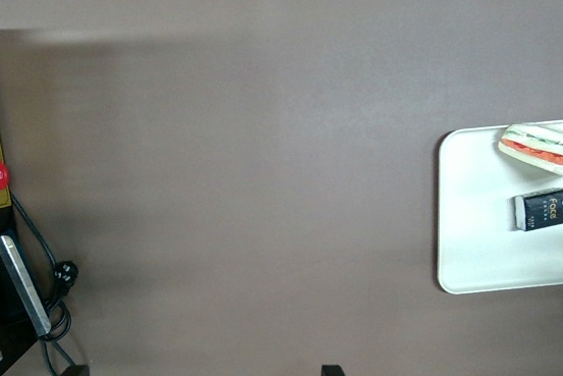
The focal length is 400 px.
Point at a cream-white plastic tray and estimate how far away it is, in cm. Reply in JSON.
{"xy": [487, 254], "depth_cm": 62.0}
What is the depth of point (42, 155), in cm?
58.1
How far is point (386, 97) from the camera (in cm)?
57.3
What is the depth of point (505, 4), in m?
0.550
